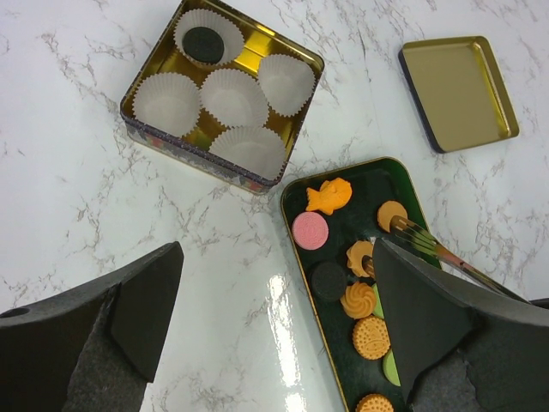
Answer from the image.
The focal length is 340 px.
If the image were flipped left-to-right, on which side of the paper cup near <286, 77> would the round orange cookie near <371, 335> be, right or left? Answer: Left.
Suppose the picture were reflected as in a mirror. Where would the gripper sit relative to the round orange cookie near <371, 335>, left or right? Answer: Right.
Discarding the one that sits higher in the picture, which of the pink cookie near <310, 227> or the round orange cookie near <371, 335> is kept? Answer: The round orange cookie.
